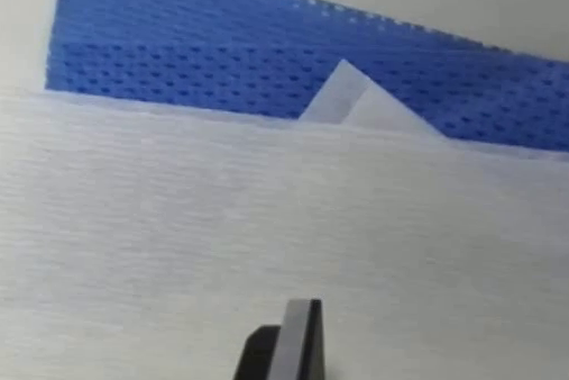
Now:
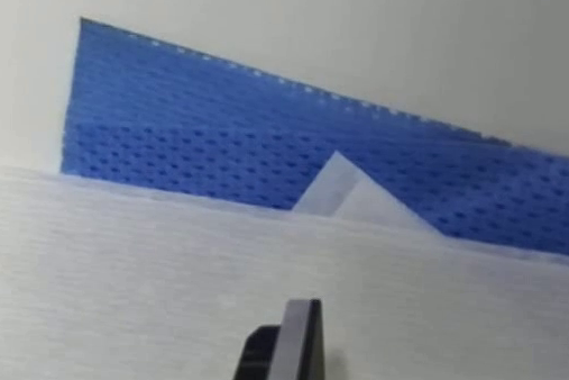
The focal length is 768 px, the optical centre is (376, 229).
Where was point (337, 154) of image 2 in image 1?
[343, 64]
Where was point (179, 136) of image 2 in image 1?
[175, 52]
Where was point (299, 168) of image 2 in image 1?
[301, 81]
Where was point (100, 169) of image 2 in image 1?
[90, 89]
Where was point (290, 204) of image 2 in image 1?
[295, 114]
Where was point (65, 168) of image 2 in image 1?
[52, 87]
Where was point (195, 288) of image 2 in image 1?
[200, 201]
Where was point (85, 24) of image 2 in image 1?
out of view
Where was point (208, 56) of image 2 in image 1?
out of view
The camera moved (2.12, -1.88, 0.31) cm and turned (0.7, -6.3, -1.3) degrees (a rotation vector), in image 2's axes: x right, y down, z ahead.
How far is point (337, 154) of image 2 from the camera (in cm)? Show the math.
Match in image 1: (343, 64)
Lens distortion: small
Without the rotation = (343, 64) rotated by (-0.7, 6.3, 1.3) degrees = (431, 74)
Shift in x = 431 - 337 = 94 px
Pixels from centre = 431 - 376 = 55 px
Depth = (focal length * move right - pixels from centre * move ahead) / shift = (768 * 2.12 - 55 * 0.31) / 94 = (1628.16 - 17.05) / 94 = 1611.11 / 94 = 17.1 cm
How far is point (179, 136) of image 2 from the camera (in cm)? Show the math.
Match in image 1: (175, 52)
Lens distortion: small
Without the rotation = (175, 52) rotated by (-0.7, 6.3, 1.3) degrees = (267, 62)
Shift in x = 267 - 179 = 88 px
Pixels from centre = 267 - 376 = -109 px
Depth = (focal length * move right - pixels from centre * move ahead) / shift = (768 * 2.12 - (-109) * 0.31) / 88 = (1628.16 - (-33.79)) / 88 = 1661.95 / 88 = 18.9 cm
